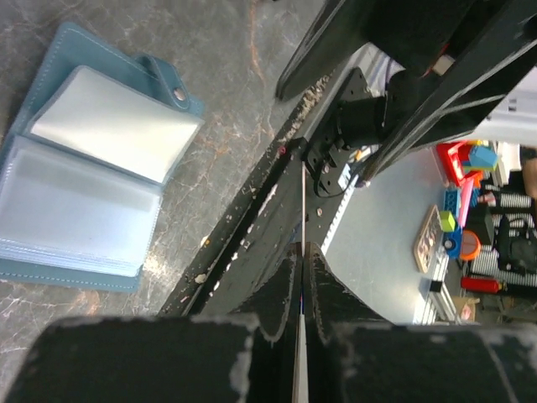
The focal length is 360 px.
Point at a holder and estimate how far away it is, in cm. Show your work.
Location: (72, 180)
Edges: (43, 283), (132, 58)
Size in the image = √((132 - 43)² + (283 - 58)²) = 242 px
True size ≈ 15.4 cm
Depth = focal length · true size / size in the image = 360 · 15.4 / 242 = 22.9 cm
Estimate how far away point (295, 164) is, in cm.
42.9
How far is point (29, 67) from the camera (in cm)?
22.2
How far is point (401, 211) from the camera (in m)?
0.675
